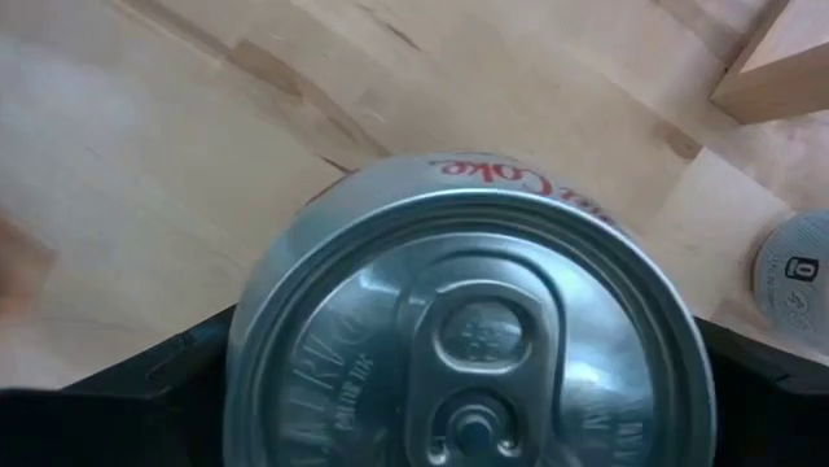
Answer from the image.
the can located at (790, 279) forward distance from tips along the tool axis: 40 mm.
sideways move to the can located at (790, 279): Right: 127 mm.
